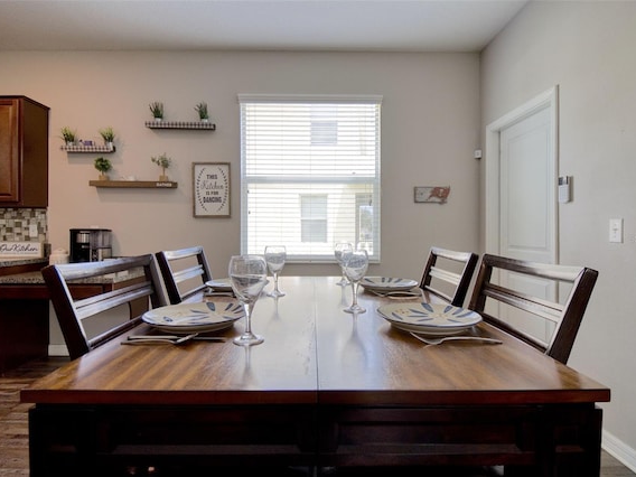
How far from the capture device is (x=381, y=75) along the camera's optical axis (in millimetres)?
3396

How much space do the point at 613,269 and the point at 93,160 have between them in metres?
3.87

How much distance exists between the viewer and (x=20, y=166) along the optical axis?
3032 millimetres

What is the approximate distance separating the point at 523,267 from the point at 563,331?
293 mm

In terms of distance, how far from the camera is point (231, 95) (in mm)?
3344

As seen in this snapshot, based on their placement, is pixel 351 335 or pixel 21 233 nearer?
pixel 351 335

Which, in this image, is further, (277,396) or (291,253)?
(291,253)

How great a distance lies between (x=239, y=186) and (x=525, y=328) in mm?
2609

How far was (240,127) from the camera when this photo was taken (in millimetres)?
3353

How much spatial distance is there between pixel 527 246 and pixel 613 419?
1226 millimetres

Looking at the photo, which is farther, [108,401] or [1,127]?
[1,127]

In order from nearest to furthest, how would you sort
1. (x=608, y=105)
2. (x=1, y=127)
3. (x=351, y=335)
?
(x=351, y=335) < (x=608, y=105) < (x=1, y=127)

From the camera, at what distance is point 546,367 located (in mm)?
777

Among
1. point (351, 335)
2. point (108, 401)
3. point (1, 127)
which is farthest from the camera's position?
point (1, 127)

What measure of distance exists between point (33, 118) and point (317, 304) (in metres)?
3.22

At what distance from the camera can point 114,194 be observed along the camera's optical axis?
3.33m

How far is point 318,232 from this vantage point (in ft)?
11.3

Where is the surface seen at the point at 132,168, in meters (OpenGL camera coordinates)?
(-1.67, 0.63, -3.33)

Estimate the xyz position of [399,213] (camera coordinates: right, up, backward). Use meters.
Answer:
(0.74, 0.23, -3.43)

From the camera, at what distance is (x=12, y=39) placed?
312 centimetres

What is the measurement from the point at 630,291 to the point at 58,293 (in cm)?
232

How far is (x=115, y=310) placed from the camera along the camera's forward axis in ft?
11.4

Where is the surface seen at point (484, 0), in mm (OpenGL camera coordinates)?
(1182, 1692, -2685)
